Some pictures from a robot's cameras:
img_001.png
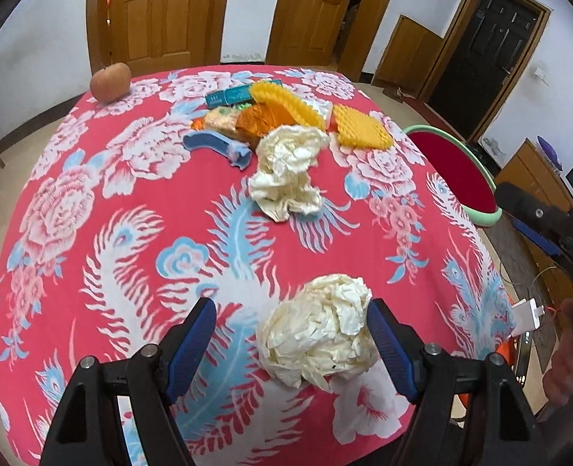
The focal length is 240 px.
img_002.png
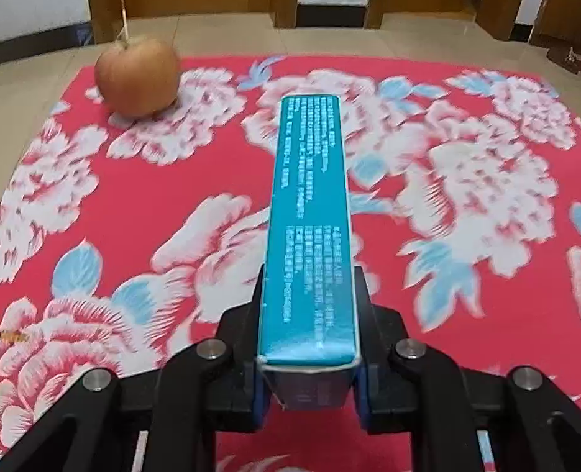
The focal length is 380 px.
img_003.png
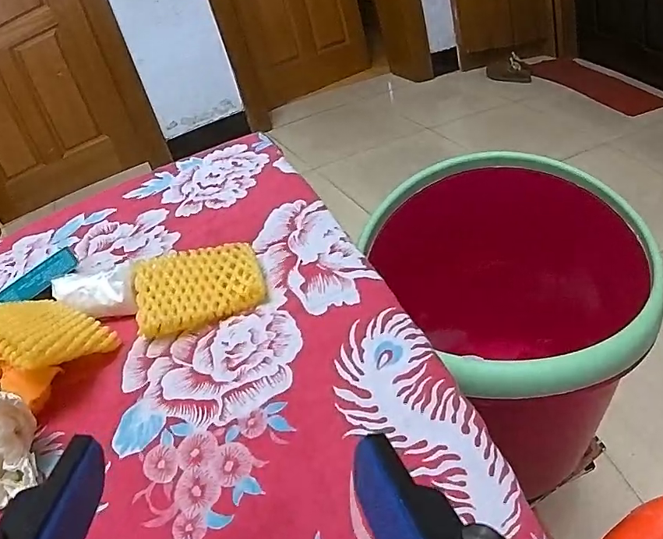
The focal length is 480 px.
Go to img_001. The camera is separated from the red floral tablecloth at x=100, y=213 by 16 cm.
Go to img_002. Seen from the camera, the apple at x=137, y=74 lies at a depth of 24 cm.
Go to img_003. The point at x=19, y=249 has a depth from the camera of 44 cm.
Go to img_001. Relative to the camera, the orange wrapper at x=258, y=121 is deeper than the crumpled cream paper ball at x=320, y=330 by 9 cm.
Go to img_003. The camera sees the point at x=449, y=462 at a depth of 20 cm.
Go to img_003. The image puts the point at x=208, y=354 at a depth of 27 cm.
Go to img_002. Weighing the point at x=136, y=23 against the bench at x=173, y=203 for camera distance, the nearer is the bench at x=173, y=203.
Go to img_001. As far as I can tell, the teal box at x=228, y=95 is 23 cm from the camera.
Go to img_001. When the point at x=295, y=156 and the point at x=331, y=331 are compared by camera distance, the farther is the point at x=295, y=156.
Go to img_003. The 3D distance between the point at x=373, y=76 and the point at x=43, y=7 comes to 163 cm.
